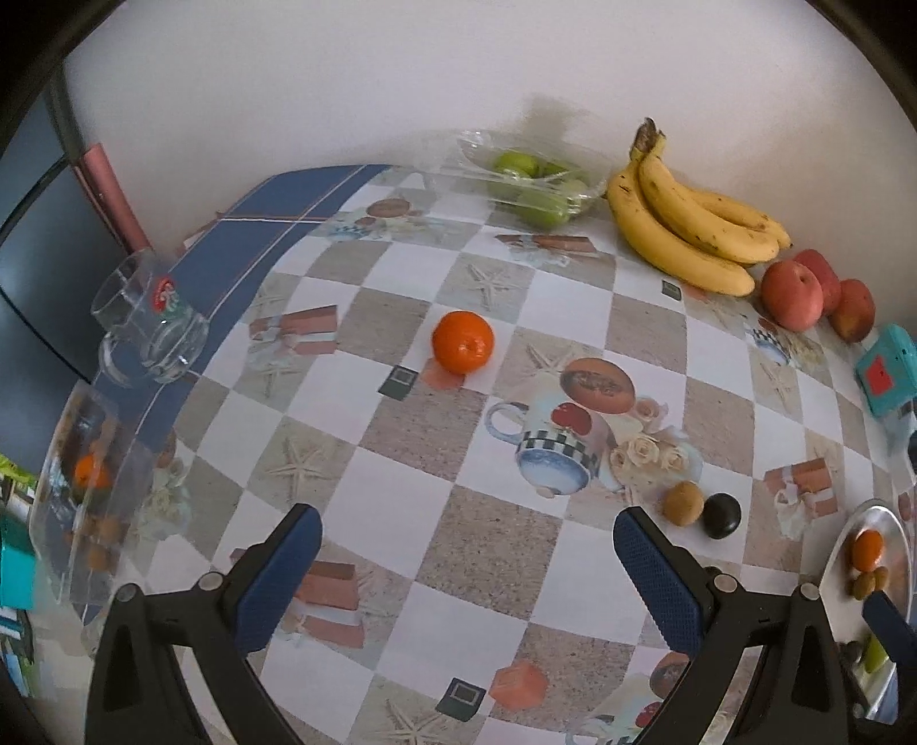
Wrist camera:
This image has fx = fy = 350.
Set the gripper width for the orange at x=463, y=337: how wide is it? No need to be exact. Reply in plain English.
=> Around 38 millimeters, I'd say.
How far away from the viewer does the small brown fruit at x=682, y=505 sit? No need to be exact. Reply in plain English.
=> Roughly 167 millimeters.
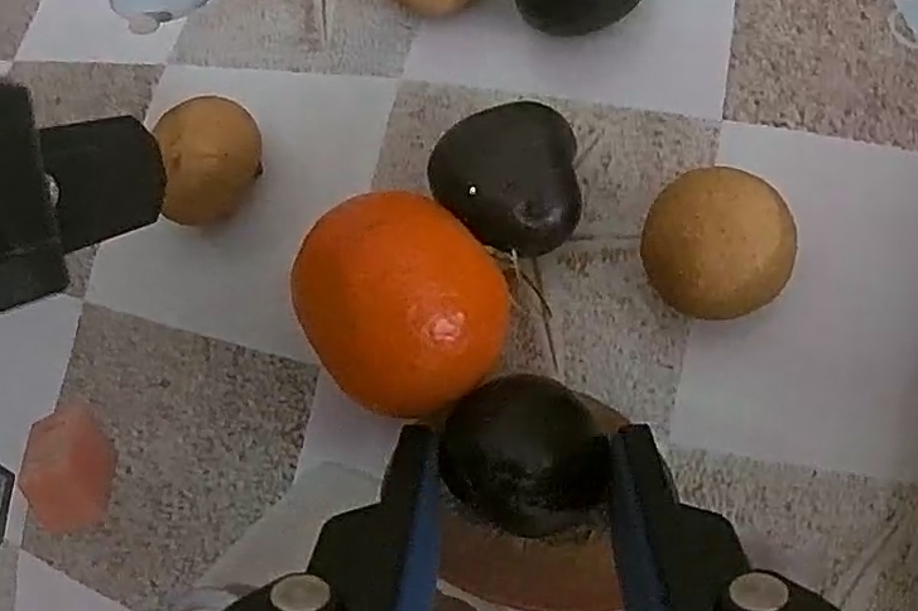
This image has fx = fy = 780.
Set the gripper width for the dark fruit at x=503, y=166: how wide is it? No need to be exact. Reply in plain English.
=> Around 25 millimeters, I'd say.
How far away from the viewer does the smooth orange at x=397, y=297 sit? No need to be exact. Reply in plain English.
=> Roughly 114 millimeters.
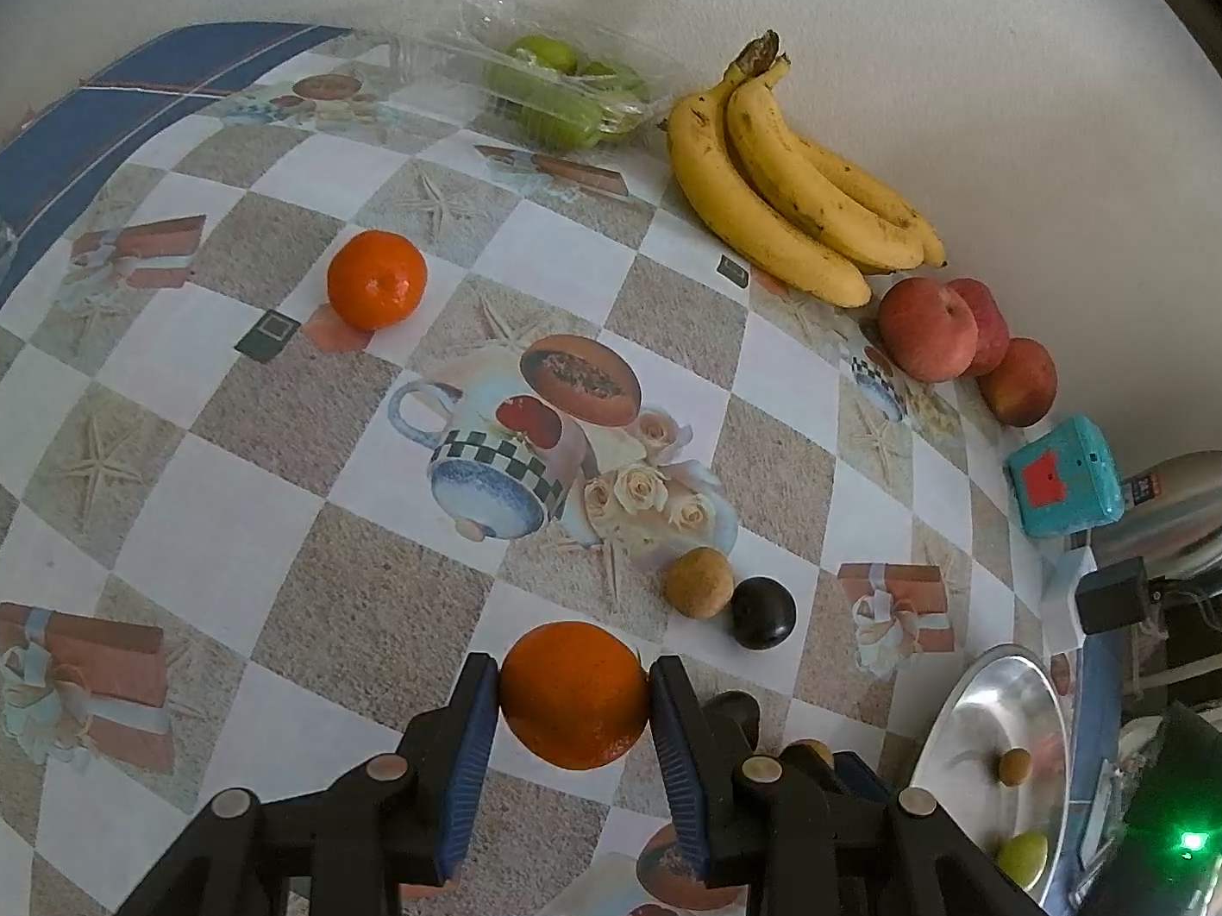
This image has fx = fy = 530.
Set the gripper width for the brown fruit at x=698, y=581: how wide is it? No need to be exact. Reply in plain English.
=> Around 26 millimeters, I'd say.
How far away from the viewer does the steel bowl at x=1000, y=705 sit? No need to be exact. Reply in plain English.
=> Roughly 238 millimeters.
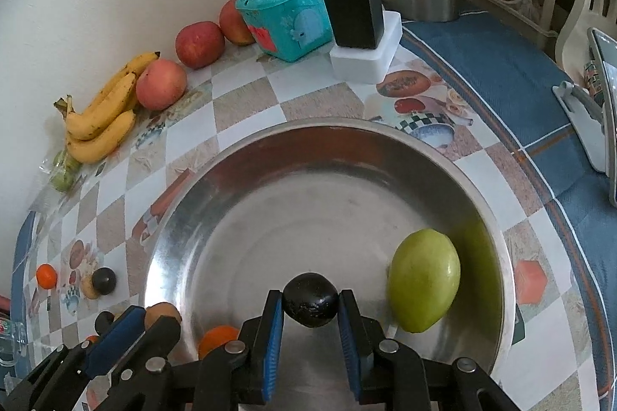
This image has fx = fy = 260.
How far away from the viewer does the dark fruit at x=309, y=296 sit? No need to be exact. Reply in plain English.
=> Roughly 114 millimeters.
